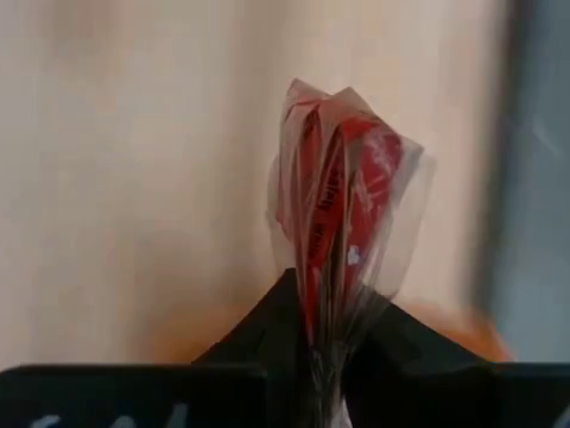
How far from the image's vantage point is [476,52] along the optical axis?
0.407m

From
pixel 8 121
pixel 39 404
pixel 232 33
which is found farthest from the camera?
pixel 232 33

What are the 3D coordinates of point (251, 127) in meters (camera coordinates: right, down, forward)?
(-0.028, -0.071, 0.321)

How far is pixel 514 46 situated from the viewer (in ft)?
1.402

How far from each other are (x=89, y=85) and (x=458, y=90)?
34.7 centimetres

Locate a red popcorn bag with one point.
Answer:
[337,203]

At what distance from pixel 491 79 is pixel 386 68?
0.136 m

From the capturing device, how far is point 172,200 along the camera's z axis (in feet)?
0.984

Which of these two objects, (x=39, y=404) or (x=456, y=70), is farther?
(x=456, y=70)

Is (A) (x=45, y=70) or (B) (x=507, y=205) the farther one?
(B) (x=507, y=205)

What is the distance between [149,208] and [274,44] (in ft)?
0.562

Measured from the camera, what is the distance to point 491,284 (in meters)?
0.424

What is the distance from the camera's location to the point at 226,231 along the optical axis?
31.7 centimetres

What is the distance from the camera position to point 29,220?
265 mm

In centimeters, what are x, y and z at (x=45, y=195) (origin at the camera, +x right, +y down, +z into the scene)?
(-16.8, -1.3, 26.8)

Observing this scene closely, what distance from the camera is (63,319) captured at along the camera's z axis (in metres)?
0.276

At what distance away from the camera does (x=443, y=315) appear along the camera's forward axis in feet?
1.341

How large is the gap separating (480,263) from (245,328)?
0.421 m
